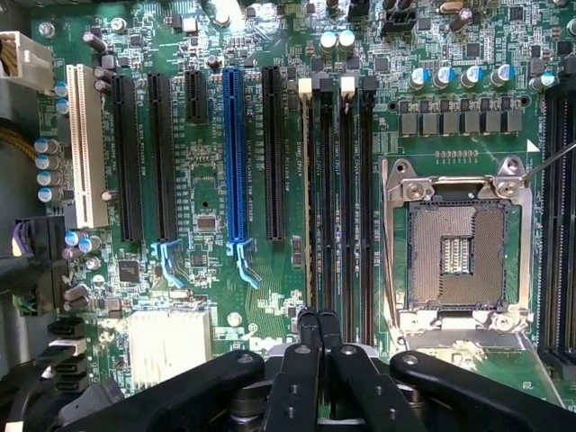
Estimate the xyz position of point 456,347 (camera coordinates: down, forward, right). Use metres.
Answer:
(0.069, 0.190, 0.091)

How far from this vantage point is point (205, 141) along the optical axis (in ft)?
0.639

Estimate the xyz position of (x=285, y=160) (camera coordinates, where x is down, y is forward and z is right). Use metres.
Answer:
(-0.032, 0.191, -0.001)

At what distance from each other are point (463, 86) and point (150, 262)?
7.65 inches

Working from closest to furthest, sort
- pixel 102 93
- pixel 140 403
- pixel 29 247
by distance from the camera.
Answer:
1. pixel 140 403
2. pixel 29 247
3. pixel 102 93

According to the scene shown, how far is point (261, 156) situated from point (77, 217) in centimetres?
10.4

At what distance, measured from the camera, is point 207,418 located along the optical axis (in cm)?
9.0

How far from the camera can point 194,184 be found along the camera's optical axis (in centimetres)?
19.7

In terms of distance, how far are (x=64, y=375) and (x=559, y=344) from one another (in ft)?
0.913

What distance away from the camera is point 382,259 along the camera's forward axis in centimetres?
19.0

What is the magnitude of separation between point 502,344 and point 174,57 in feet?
0.753

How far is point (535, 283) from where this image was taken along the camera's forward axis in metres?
0.186

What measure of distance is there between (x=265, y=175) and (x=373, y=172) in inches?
2.28

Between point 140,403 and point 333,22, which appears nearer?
point 140,403

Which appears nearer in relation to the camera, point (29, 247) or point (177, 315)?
point (29, 247)

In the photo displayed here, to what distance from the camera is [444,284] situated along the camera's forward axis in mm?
188

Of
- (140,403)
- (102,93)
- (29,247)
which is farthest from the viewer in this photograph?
(102,93)

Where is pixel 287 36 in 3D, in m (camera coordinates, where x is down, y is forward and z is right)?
(-0.097, 0.187, 0.000)

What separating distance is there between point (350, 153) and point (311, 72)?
0.157 feet

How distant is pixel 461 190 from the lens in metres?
0.185

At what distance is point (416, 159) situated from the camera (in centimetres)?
18.6

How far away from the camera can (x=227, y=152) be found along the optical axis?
0.188m

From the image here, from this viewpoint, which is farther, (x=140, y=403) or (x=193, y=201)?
(x=193, y=201)
